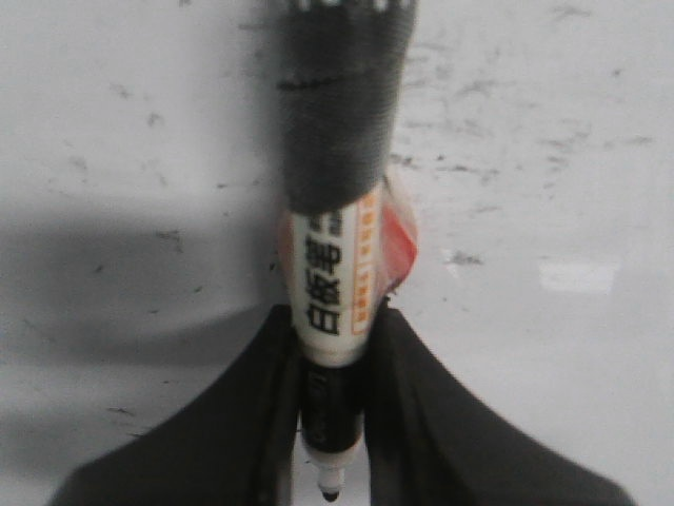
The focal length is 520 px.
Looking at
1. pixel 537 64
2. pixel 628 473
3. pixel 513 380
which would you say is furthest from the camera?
pixel 628 473

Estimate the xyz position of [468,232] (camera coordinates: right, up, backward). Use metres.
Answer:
(0.029, -0.001, -0.116)

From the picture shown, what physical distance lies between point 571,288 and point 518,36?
6.2cm

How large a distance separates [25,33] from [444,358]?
119 millimetres

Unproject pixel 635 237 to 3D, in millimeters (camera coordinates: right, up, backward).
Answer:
(66, -2, -115)

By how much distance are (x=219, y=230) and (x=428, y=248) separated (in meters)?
0.048

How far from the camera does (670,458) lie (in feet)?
0.522

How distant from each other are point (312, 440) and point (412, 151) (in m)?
0.065

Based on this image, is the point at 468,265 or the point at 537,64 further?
the point at 468,265

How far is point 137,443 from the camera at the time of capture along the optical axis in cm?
6.6

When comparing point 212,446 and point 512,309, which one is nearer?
point 212,446

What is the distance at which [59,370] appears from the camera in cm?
14.6

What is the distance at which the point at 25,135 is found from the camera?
106mm

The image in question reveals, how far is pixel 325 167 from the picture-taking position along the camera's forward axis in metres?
0.084

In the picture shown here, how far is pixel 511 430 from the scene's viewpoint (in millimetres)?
72

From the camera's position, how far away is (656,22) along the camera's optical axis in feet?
0.296

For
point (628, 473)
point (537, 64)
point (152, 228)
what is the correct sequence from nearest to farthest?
point (537, 64) < point (152, 228) < point (628, 473)

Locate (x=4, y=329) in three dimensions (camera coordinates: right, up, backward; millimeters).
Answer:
(-88, -26, -138)

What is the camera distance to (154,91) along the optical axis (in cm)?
10.0

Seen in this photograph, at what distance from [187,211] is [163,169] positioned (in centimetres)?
1.1

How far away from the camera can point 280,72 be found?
0.097 m

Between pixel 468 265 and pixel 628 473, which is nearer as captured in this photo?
pixel 468 265
